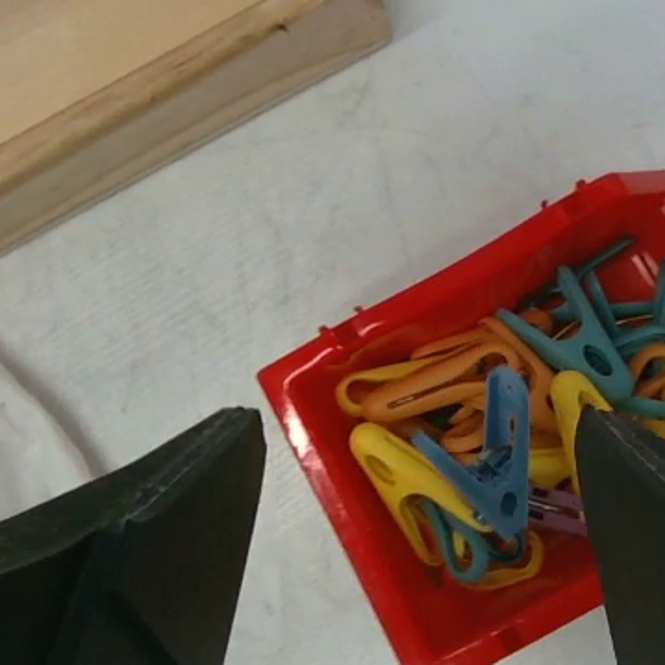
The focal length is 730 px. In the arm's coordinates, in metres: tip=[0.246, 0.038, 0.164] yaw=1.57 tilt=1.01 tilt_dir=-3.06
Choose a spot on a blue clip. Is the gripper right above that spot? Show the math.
Blue clip: at (491, 484)
Spot straight below the gripper: (451, 421)
Gap right in the image: about 0.016 m
Gap up in the image: about -0.021 m
Image right, in the arm's axes = (cos(yaw), sin(yaw)) = (cos(1.57), sin(1.57)) = (0.001, 1.000)
Image up, in the arm's axes = (-sin(yaw), cos(yaw)) = (-1.000, 0.001)
Move = gap right * image right + gap up * image up = 0.016 * (0.001, 1.000) + (-0.021) * (-1.000, 0.001) = (0.021, 0.016) m
Goal = tip + move = (0.246, 0.038) + (0.021, 0.016) = (0.267, 0.054) m
Distance to move = sqrt(0.021^2 + 0.016^2) = 0.026 m
Lined up (within 0.02 m)? 0.026 >= 0.02, so no
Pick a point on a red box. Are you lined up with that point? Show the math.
Red box: at (447, 630)
Spot straight below the gripper: (451, 421)
Gap right in the image: about 0.001 m
Gap up in the image: about -0.068 m
Image right, in the arm's axes = (cos(yaw), sin(yaw)) = (cos(1.57), sin(1.57)) = (0.001, 1.000)
Image up, in the arm's axes = (-sin(yaw), cos(yaw)) = (-1.000, 0.001)
Move = gap right * image right + gap up * image up = 0.001 * (0.001, 1.000) + (-0.068) * (-1.000, 0.001) = (0.068, 0.001) m
Goal = tip + move = (0.246, 0.038) + (0.068, 0.001) = (0.314, 0.039) m
Distance to move = sqrt(0.068^2 + 0.001^2) = 0.068 m
Lined up (within 0.02 m)? 0.068 >= 0.02, so no
